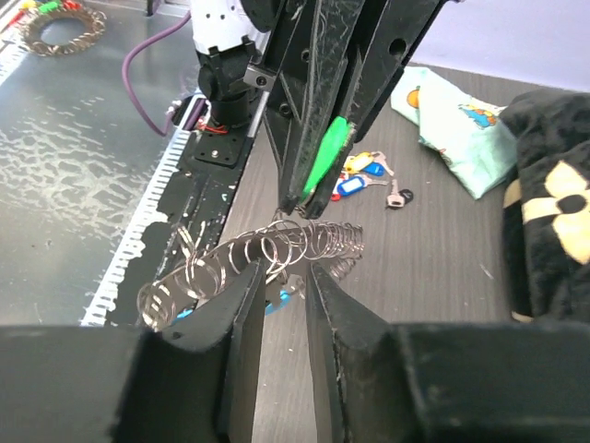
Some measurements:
which one is more distant the spot at (418, 159) or the spot at (317, 177)
Reply in plain English.
=> Between the spot at (317, 177) and the spot at (418, 159), the one that lies farther from the camera is the spot at (418, 159).
which one is more distant the spot at (436, 238) or the spot at (528, 31)
Reply in plain English.
=> Between the spot at (528, 31) and the spot at (436, 238), the one that lies farther from the camera is the spot at (528, 31).
In this picture, how far from the camera is the spot at (484, 218) in metres? Reply in plain English.
=> Looking through the camera, the spot at (484, 218) is about 0.545 meters away.
Find the depth of the spot at (522, 104). Give it in metres. Reply in plain English.
=> Relative to the camera, the spot at (522, 104) sits at a depth of 0.506 meters.
Find the real distance, not the image one, between the spot at (418, 159) and the spot at (528, 31). Give it in metres. Reply in plain English.
=> The distance from the spot at (418, 159) to the spot at (528, 31) is 0.357 meters.
Say the depth of the spot at (243, 50). Give it in metres. Reply in plain English.
=> Along the camera's viewing axis, the spot at (243, 50) is 0.483 meters out.
Could you tell me how far apart the spot at (436, 238) and the spot at (317, 177) really are in metres? Reply in plain English.
=> The spot at (436, 238) and the spot at (317, 177) are 0.436 meters apart.
